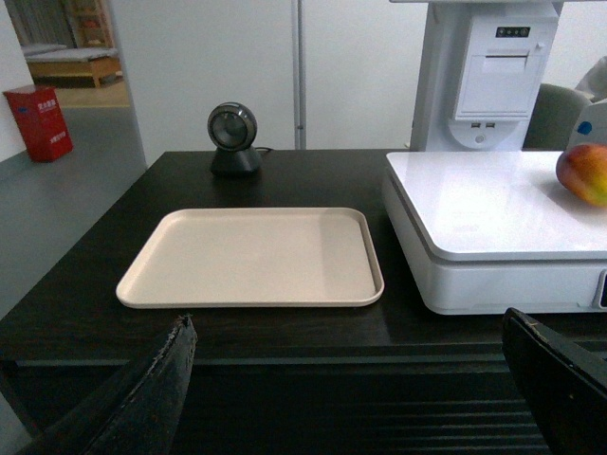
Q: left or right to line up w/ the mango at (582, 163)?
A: right
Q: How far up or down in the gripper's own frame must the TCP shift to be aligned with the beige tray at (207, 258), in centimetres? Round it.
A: down 21
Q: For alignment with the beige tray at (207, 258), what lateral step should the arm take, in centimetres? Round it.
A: left 14
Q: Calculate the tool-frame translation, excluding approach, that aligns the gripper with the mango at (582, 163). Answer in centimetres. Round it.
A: right 29; down 7
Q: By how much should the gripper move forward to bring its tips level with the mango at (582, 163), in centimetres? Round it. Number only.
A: 32
